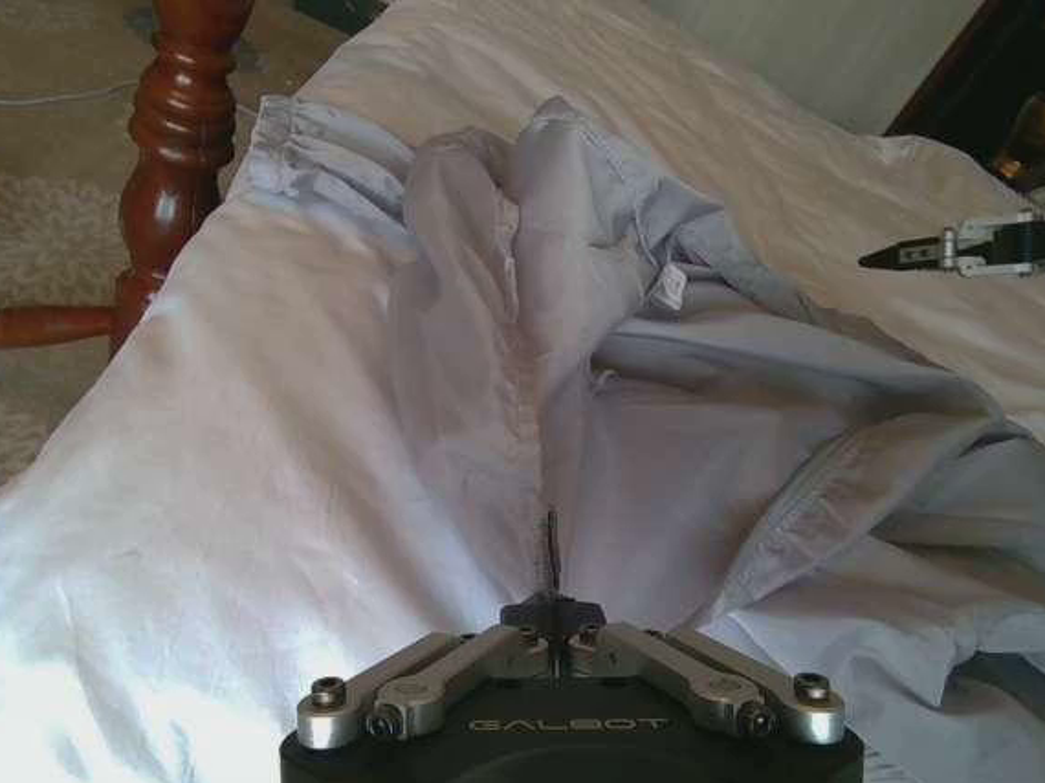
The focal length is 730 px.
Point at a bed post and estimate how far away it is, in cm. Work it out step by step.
Position in the image: (184, 105)
Edges: (135, 169), (217, 180)
Span in the image = sqrt((217 - 135)**2 + (180 - 169)**2) = 83 px
Actual span ~ 8.3 cm
Depth = focal length * actual span / span in the image = 730 * 8.3 / 83 = 73.0 cm
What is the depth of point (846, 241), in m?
0.885
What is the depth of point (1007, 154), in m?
2.425
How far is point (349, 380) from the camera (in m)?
0.292
